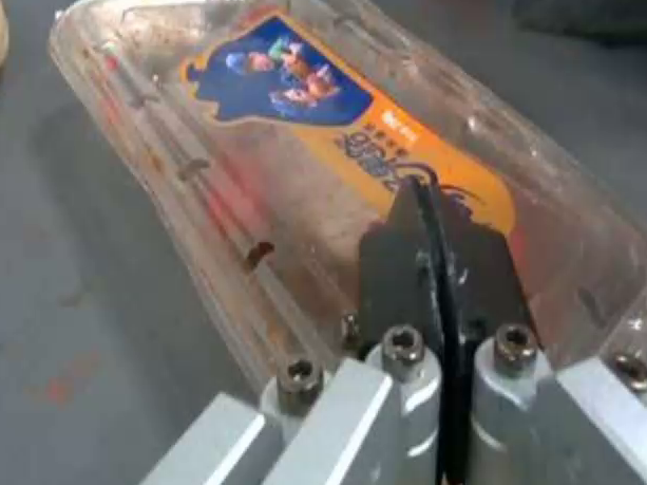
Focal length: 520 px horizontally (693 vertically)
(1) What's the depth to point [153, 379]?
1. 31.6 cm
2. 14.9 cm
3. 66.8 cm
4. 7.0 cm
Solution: 2
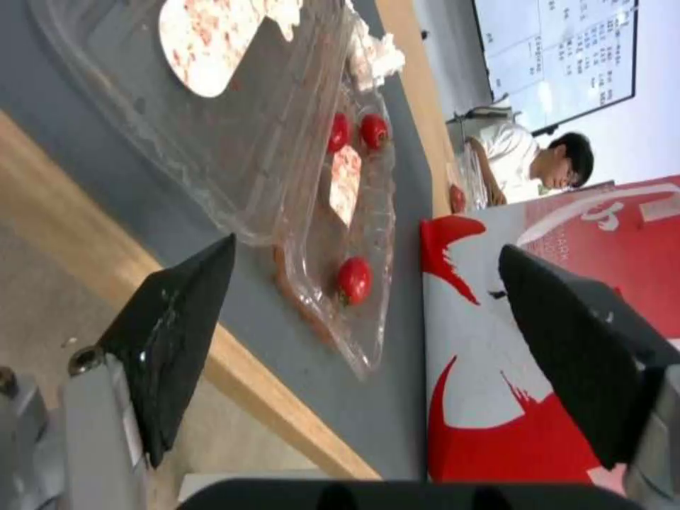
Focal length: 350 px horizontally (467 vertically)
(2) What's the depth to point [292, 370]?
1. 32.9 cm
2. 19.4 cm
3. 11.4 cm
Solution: 2
